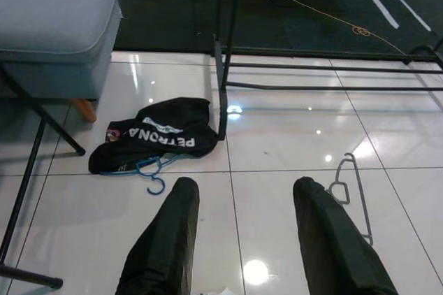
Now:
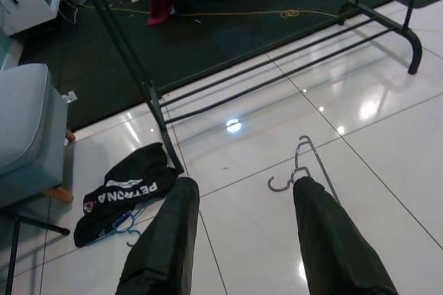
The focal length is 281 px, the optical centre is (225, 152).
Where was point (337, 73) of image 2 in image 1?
[391, 107]
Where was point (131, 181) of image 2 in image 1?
[169, 127]
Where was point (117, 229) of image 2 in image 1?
[140, 170]
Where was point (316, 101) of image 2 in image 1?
[367, 125]
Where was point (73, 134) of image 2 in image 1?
[111, 53]
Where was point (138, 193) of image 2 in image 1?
[173, 143]
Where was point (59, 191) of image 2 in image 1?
[87, 106]
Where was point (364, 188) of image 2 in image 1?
[394, 223]
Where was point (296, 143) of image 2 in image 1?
[341, 157]
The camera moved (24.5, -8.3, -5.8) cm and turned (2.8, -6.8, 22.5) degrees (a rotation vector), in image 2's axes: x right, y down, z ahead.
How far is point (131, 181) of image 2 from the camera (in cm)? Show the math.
Match in image 1: (169, 127)
Lens distortion: small
With the camera's turn undone = (169, 127) rotated by (-2.8, 6.8, -22.5) degrees = (200, 157)
Parallax in x = 200 − 131 = 69 px
Pixels from centre = 200 − 225 = -25 px
Depth = (focal length × move right − pixels from centre × move ahead) / parallax = (281 × 24.5 − (-25) × (-5.8)) / 69 = (6884.5 − 145) / 69 = 6739.5 / 69 = 97.7 cm
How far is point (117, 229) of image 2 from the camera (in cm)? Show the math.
Match in image 1: (140, 170)
Lens distortion: small
With the camera's turn undone = (140, 170) rotated by (-2.8, 6.8, -22.5) degrees = (190, 207)
Parallax in x = 190 − 117 = 73 px
Pixels from centre = 190 − 225 = -35 px
Depth = (focal length × move right − pixels from centre × move ahead) / parallax = (281 × 24.5 − (-35) × (-5.8)) / 73 = (6884.5 − 203) / 73 = 6681.5 / 73 = 91.5 cm
